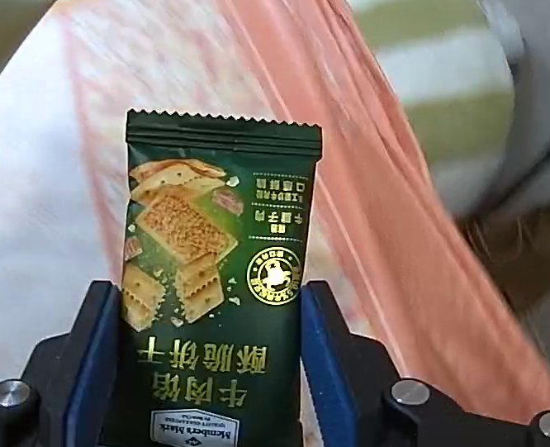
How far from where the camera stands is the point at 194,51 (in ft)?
0.94

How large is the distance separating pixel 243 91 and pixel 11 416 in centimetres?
23.3

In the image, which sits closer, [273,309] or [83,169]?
[273,309]

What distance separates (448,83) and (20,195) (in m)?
0.41

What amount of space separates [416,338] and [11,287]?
0.614ft

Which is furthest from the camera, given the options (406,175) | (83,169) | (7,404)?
(83,169)

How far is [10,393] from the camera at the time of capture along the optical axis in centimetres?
7.5

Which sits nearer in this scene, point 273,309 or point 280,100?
point 273,309

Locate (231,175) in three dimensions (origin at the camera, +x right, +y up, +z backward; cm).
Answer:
(-1.0, 1.1, -11.6)

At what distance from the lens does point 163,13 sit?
11.83 inches

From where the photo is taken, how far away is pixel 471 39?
0.49 m

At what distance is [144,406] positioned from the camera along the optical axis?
0.11 meters

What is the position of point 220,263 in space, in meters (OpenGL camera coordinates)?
(-0.012, -0.009, -0.113)

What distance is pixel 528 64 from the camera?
25.58 inches

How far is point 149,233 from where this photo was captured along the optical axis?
0.11 m

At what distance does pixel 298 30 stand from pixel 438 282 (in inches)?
6.82

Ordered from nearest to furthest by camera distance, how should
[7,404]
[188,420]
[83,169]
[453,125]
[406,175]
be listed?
[7,404] → [188,420] → [406,175] → [83,169] → [453,125]

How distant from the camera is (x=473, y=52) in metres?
0.49

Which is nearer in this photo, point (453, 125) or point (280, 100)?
point (280, 100)

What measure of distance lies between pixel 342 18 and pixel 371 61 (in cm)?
4.0

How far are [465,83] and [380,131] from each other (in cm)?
31.3

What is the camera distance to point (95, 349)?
0.09m

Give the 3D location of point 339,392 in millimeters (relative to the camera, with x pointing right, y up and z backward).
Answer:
(12, -30, -87)
